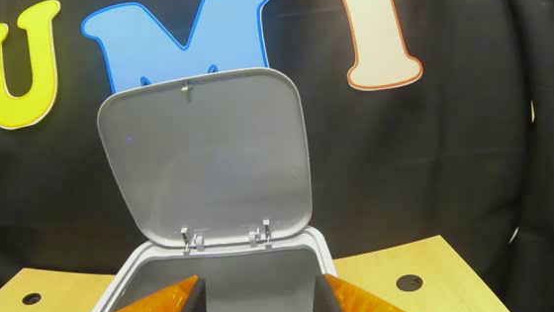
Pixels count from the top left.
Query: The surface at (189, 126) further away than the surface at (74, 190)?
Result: No.
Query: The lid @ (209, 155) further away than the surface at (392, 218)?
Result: No.
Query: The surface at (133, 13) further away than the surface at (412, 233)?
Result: No.
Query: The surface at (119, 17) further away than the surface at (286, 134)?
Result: Yes.
